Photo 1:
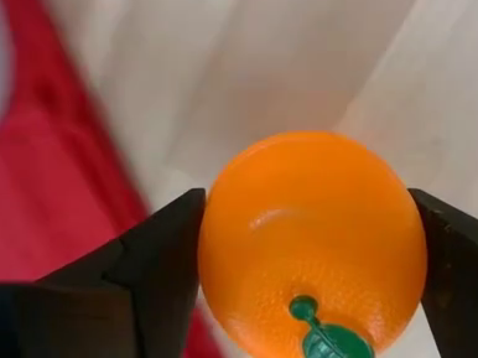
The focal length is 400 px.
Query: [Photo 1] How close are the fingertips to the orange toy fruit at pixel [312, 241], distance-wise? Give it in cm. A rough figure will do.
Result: The Euclidean distance from the gripper fingertips to the orange toy fruit at pixel [312, 241] is 3 centimeters.
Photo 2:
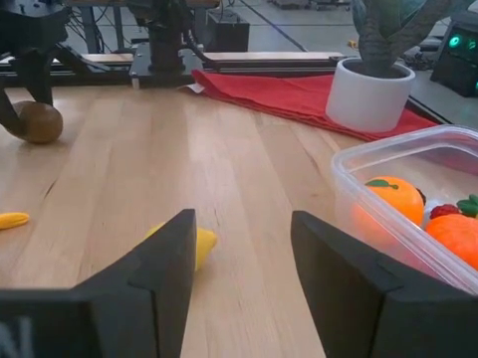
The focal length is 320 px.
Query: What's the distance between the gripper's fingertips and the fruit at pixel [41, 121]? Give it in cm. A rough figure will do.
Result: The distance from the fingertips to the fruit at pixel [41, 121] is 36 centimeters.
